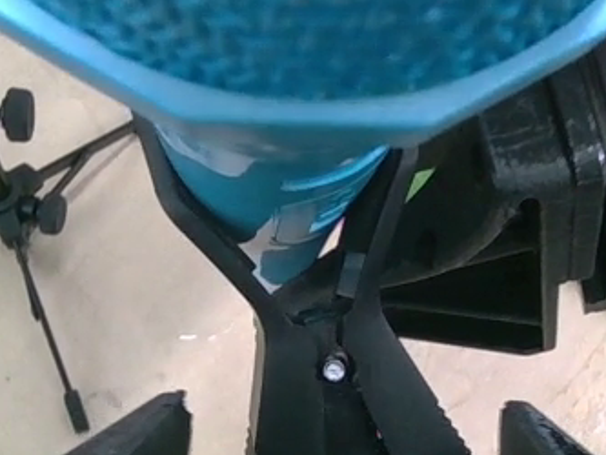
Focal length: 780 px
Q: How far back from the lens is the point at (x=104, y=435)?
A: 0.117 metres
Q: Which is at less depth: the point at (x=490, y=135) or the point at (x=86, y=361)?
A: the point at (x=490, y=135)
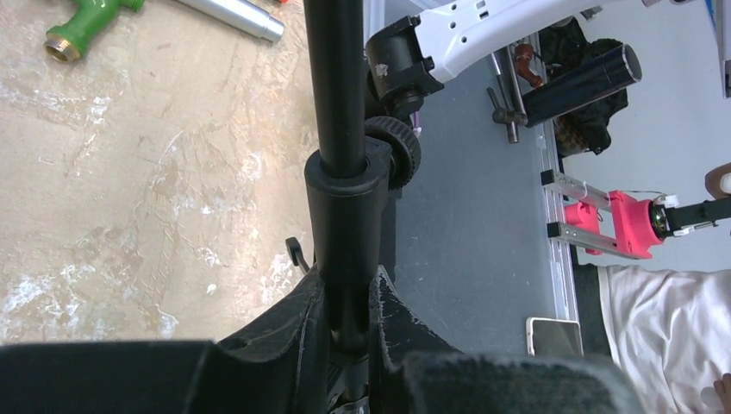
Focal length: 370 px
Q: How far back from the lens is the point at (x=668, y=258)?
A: 1.163 metres
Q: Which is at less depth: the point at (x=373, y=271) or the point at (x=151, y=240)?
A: the point at (x=373, y=271)
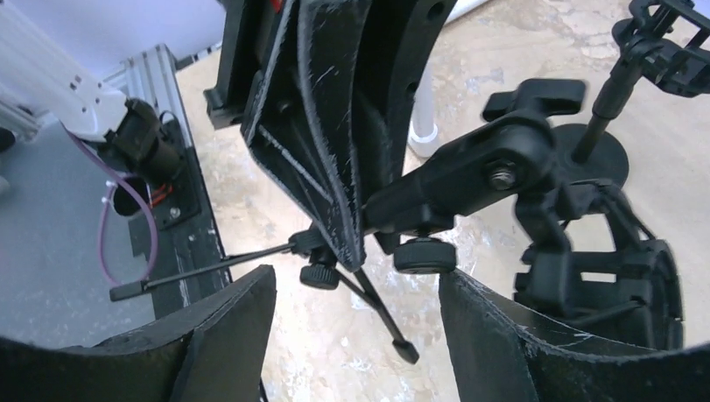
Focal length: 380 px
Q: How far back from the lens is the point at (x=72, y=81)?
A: 0.413 metres
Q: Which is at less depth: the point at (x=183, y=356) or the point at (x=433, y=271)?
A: the point at (x=183, y=356)
